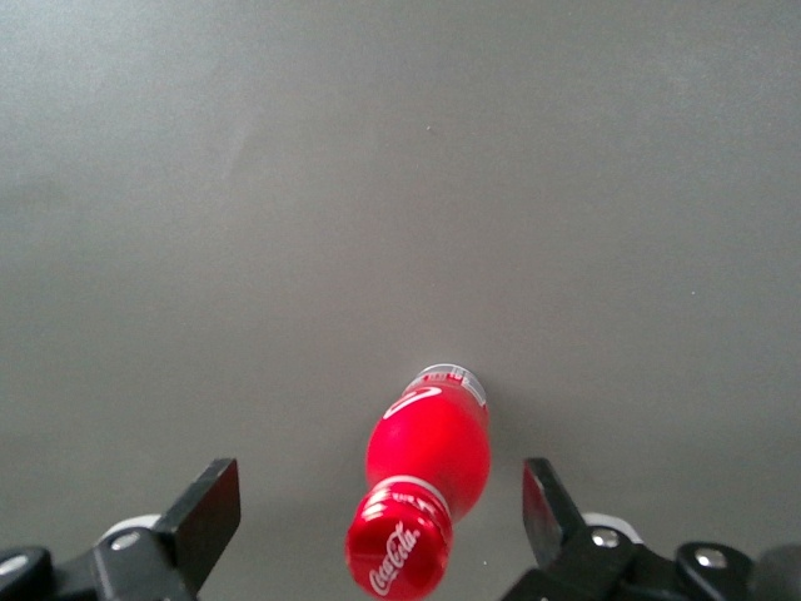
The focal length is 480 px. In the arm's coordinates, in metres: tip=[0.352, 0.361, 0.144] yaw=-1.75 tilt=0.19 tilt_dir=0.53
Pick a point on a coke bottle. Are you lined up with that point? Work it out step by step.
Coke bottle: pixel (419, 493)
Where the gripper would land: (376, 466)
Error right in the picture ≈ 0.017 m
Error up in the picture ≈ 0.002 m
Picture right, in the arm's axes = (cos(yaw), sin(yaw)) = (cos(-1.75), sin(-1.75)) = (-0.178, -0.984)
Picture up, in the arm's axes = (-sin(yaw), cos(yaw)) = (0.984, -0.178)
Move = error right * picture right + error up * picture up = 0.017 * (-0.178, -0.984) + 0.002 * (0.984, -0.178) = (-0.001, -0.017) m
Target = tip + move = (0.352, 0.361) + (-0.001, -0.017) = (0.351, 0.344) m
Distance to move = sqrt((-0.001)^2 + (-0.017)^2) = 0.017 m
Lined up (within 0.02 m)? 0.017 < 0.02, so yes
